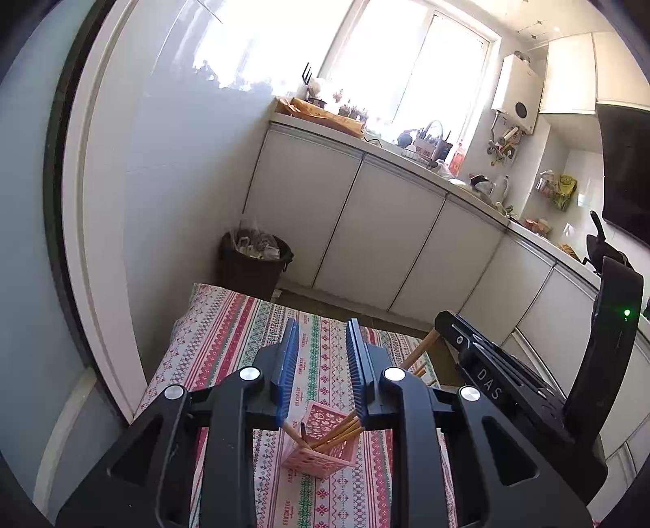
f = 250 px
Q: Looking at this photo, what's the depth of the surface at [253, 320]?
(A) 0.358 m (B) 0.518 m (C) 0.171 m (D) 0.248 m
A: B
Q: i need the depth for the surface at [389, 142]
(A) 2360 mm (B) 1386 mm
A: B
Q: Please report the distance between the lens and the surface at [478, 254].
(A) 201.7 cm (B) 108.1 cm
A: B
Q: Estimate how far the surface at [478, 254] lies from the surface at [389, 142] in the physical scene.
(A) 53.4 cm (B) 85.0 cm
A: B
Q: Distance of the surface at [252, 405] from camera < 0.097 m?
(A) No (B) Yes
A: B
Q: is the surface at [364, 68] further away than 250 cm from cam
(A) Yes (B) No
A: B
